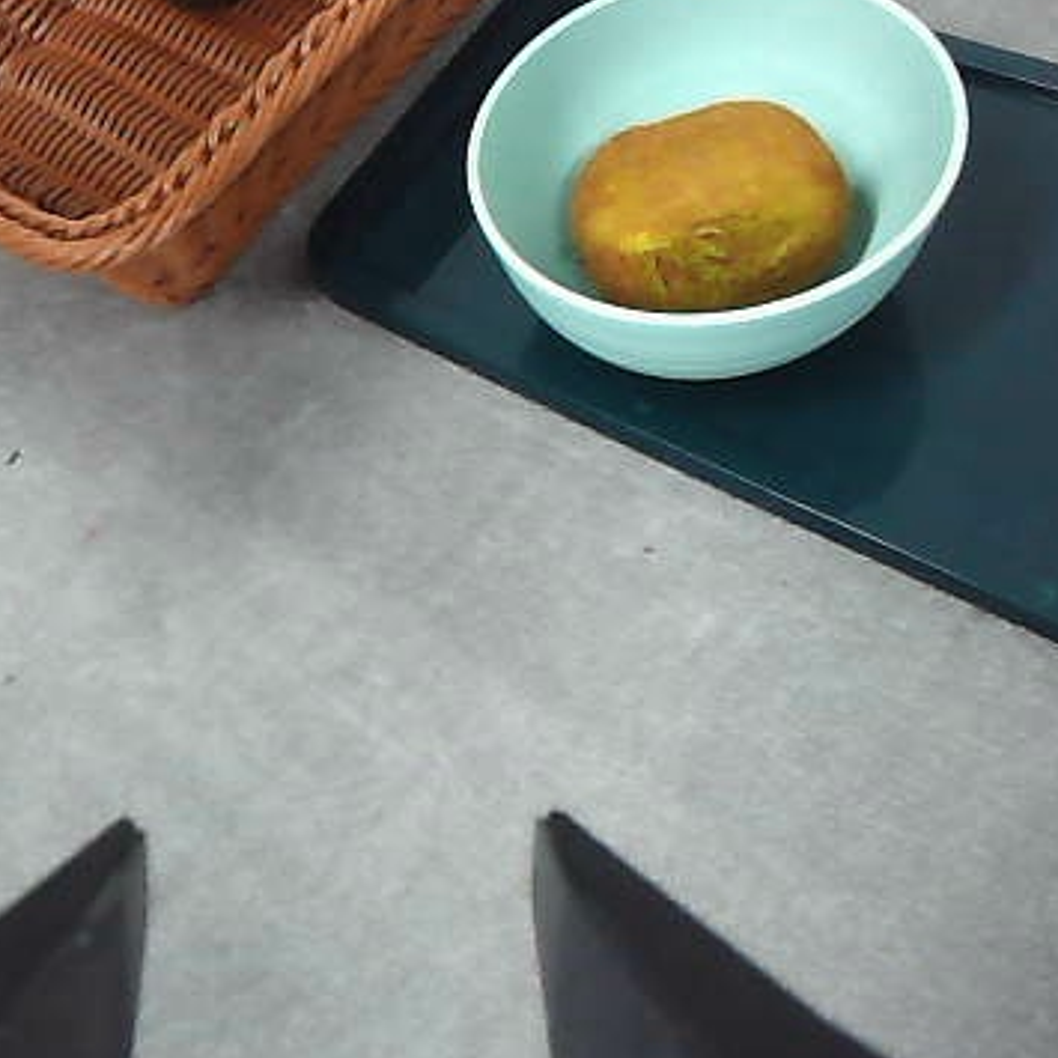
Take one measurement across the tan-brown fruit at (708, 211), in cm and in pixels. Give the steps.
True size ≈ 6.9 cm
Opposite edges: (575, 250), (844, 173)
Size in pixels = √((844 - 575)² + (250 - 173)²) = 280 px
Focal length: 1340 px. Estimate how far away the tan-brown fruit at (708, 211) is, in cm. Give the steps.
Depth = focal length × true size / size in pixels = 1340 × 6.9 / 280 = 33.0 cm
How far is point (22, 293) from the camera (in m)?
0.457
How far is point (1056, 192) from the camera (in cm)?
37.1
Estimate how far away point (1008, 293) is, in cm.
35.9
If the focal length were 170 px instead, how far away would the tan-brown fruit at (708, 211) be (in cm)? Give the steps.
Depth = focal length × true size / size in pixels = 170 × 6.9 / 280 = 4.2 cm
